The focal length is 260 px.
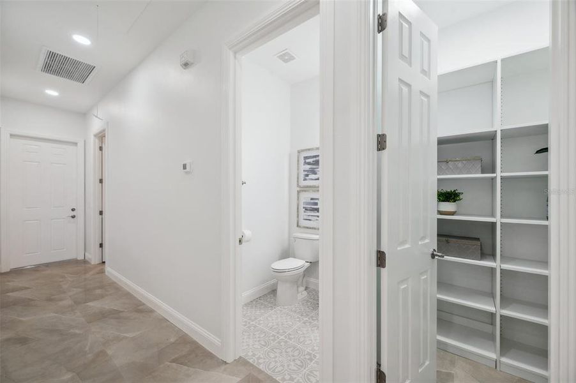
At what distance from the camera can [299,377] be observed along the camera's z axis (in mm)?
1733

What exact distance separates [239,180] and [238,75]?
0.77 m

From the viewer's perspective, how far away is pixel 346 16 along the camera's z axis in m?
1.24

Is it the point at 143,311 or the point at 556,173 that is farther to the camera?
the point at 143,311

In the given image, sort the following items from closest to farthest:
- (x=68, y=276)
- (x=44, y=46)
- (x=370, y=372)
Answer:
1. (x=370, y=372)
2. (x=44, y=46)
3. (x=68, y=276)

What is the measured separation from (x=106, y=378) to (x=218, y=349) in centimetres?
73

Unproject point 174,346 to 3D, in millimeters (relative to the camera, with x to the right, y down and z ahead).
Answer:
(-917, 1253, 2086)

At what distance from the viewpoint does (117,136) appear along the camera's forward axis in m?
3.49

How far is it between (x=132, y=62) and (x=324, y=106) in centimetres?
278

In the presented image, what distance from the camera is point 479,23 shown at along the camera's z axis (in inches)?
82.1

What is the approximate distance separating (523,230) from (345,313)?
1.64 meters

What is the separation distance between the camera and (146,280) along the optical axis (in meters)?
2.89

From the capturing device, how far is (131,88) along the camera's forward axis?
3.16m

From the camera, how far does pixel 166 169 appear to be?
2527 mm

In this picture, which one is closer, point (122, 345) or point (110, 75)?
point (122, 345)

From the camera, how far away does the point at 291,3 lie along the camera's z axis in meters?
1.46

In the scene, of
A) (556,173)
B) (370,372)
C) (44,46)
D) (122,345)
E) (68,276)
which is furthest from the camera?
(68,276)

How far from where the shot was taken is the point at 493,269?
205 centimetres

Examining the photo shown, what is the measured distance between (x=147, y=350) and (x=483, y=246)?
283 cm

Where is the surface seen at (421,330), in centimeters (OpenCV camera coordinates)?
(77, 80, 149)

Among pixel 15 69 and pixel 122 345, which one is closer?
pixel 122 345

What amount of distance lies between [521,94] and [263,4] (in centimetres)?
199

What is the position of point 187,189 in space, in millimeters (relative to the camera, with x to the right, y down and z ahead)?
(-883, -14, 2264)
